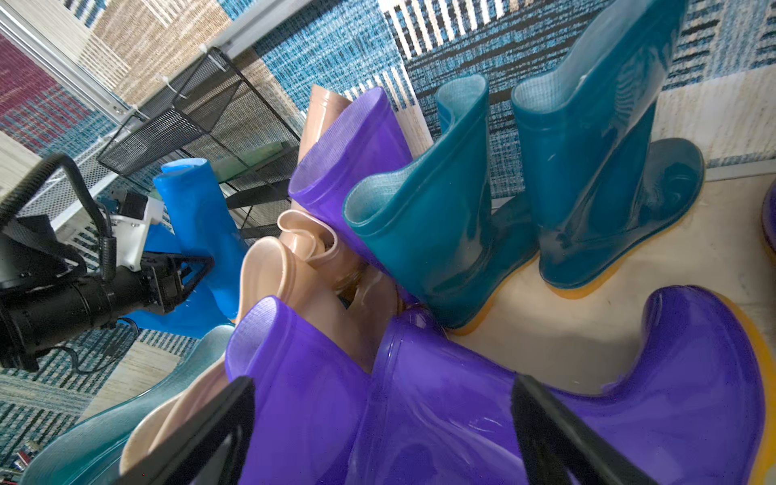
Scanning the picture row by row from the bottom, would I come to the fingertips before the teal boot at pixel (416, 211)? Yes.
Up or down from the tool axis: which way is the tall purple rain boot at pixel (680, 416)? Go down.
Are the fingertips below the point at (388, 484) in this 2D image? No.
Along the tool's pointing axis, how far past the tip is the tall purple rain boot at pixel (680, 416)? 6.0 cm along the approach axis.
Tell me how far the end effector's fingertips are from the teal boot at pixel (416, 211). Looks like 13.7 cm.
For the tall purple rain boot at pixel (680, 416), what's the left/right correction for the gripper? Should be 21.1 cm to the right.
